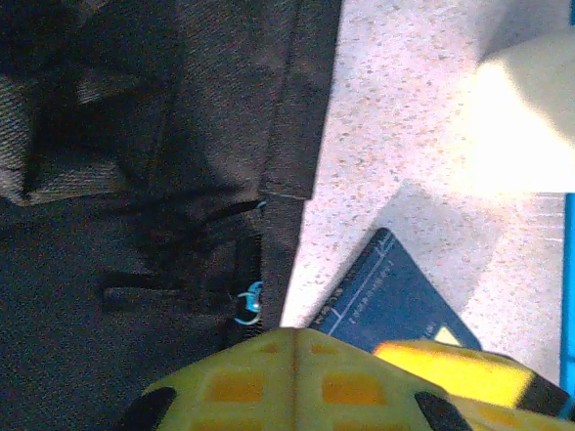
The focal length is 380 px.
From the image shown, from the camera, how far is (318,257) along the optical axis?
0.226 metres

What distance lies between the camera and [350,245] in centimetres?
24.0

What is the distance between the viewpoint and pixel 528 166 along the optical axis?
29.4 cm

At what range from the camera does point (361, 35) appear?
9.39 inches

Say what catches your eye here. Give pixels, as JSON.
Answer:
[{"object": "small blue ring", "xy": [250, 306]}, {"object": "student bag", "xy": [123, 172]}]

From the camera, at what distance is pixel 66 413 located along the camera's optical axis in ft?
0.494

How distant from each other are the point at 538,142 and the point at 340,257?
0.602 ft

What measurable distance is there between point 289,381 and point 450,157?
0.275m

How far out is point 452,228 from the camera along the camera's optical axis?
30.3 cm

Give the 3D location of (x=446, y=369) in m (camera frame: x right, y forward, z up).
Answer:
(0.064, 0.152, -0.062)

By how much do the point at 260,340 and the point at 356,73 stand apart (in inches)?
7.84

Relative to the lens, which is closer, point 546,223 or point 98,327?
point 98,327

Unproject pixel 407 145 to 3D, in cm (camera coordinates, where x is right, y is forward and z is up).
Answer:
(8.5, 26.8, 5.0)

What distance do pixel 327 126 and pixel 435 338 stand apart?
0.546 feet

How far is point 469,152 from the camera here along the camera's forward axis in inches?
12.35

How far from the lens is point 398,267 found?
0.822 ft

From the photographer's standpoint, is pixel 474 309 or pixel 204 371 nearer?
pixel 204 371

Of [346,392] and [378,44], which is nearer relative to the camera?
[346,392]
